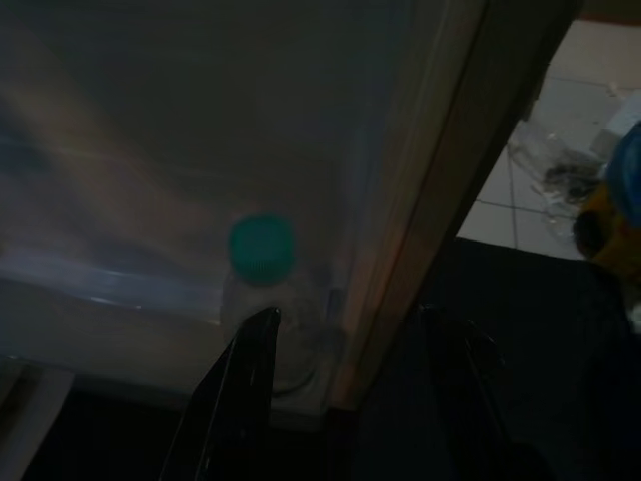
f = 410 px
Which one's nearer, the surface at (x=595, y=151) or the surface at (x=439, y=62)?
The nearer one is the surface at (x=439, y=62).

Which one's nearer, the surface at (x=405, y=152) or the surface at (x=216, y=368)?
The nearer one is the surface at (x=216, y=368).

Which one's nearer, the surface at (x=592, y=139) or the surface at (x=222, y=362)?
The nearer one is the surface at (x=222, y=362).

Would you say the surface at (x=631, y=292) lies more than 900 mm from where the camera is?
no

